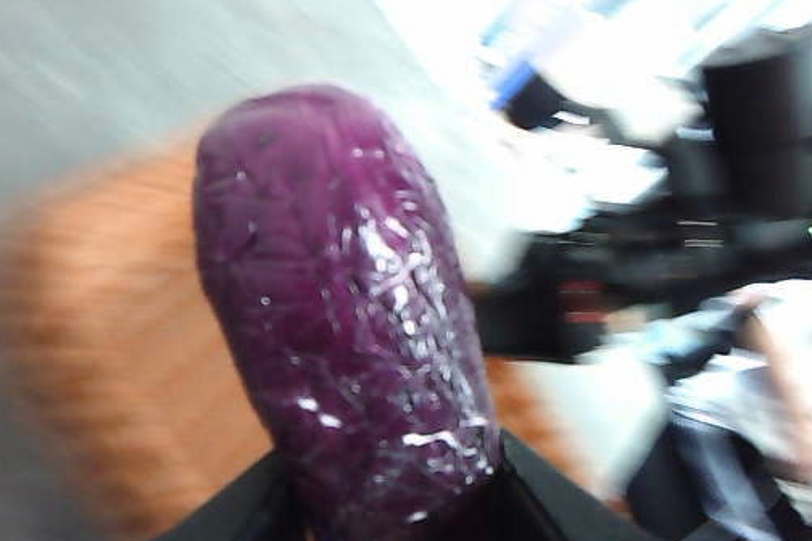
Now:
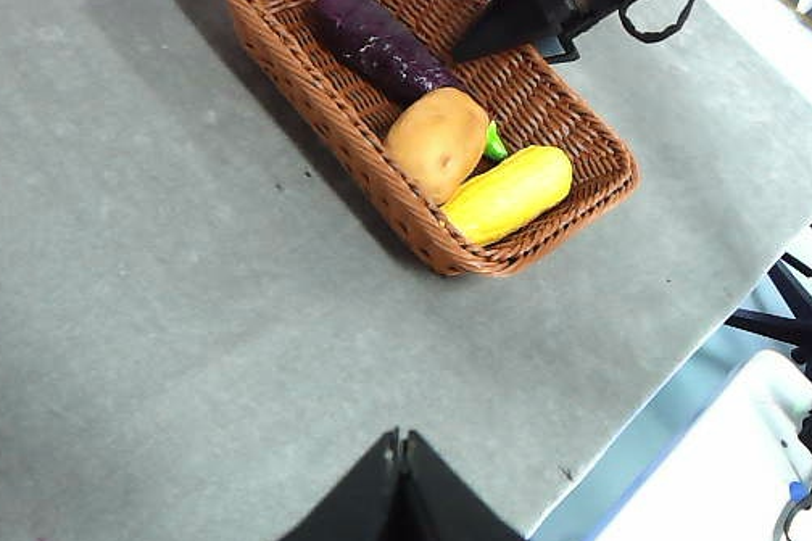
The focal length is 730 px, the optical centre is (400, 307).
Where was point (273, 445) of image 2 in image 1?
out of view
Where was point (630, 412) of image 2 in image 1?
out of view
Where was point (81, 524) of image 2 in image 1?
out of view
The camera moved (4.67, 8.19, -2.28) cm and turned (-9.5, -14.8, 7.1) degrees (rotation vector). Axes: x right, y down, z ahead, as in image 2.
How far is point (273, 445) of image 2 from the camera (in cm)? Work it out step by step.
Same point in image 1: out of view, so can't triangulate
Depth by eye ≈ 36.8 cm
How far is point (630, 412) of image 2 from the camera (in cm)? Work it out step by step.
Same point in image 1: out of view, so can't triangulate
Depth by eye ≈ 47.4 cm
